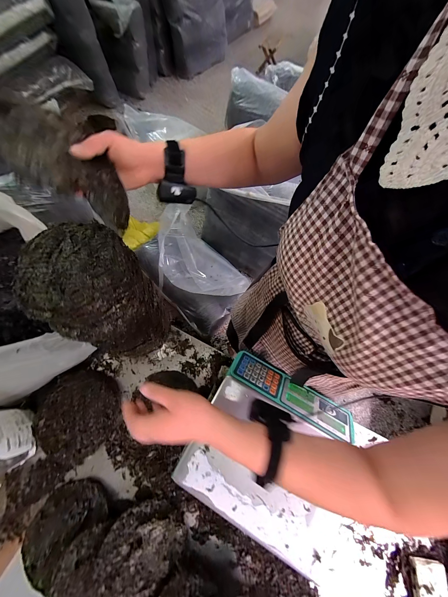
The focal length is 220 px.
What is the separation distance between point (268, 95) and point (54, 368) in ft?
4.552

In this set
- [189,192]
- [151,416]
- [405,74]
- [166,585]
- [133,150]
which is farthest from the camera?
[166,585]

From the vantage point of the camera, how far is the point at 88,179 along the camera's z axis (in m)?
0.324

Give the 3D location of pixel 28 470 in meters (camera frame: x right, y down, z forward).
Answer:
(-0.520, 0.457, 0.582)

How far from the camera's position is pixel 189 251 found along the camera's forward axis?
1289mm

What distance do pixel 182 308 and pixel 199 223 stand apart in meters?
0.753

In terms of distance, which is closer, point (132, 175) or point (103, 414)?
point (132, 175)

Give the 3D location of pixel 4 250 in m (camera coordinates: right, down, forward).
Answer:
(-0.698, -0.152, 0.695)

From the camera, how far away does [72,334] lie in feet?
1.463

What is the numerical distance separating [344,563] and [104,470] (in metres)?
0.642

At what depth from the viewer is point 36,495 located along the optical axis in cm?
56.3

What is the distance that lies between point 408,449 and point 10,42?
3.038 m

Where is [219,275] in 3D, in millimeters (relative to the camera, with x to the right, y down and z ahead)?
(-25, -134, 1291)

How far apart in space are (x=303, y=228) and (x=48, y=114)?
14.74 inches

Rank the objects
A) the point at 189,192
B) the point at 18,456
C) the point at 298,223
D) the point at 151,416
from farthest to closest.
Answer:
the point at 18,456, the point at 189,192, the point at 151,416, the point at 298,223

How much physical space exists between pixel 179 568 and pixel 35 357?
0.576m

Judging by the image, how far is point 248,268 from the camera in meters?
1.423

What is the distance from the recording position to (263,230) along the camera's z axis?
122.5 cm

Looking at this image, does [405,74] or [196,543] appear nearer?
[405,74]

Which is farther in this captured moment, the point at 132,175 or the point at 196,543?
the point at 196,543

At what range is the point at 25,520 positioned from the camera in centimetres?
54.1

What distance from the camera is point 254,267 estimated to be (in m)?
1.384

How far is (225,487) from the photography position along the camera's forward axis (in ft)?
1.421
